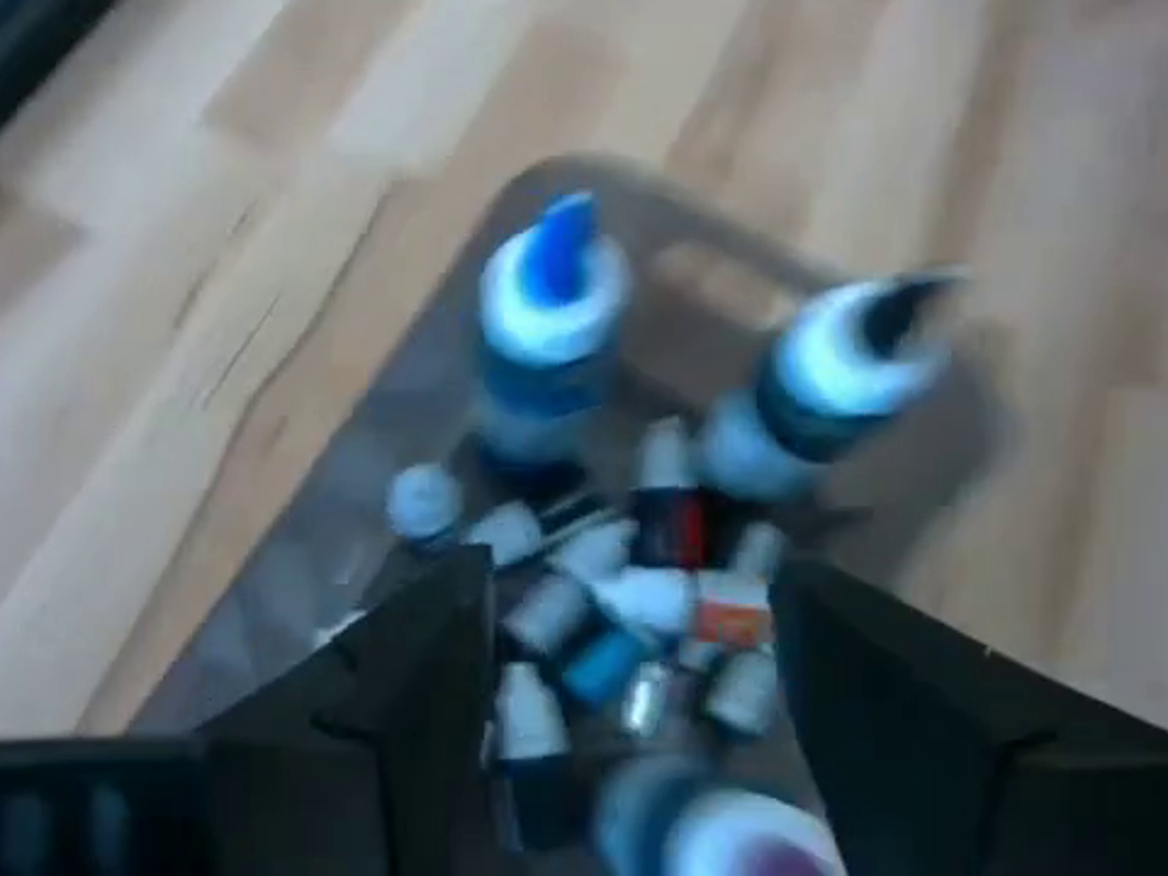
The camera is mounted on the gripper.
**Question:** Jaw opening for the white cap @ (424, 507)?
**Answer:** 2.1 cm.

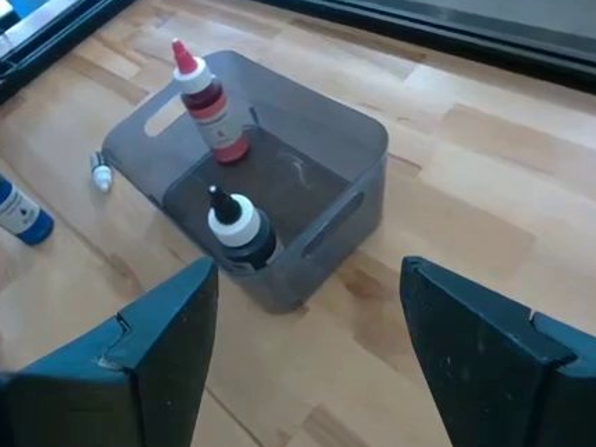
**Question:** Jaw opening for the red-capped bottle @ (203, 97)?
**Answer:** 3.2 cm.

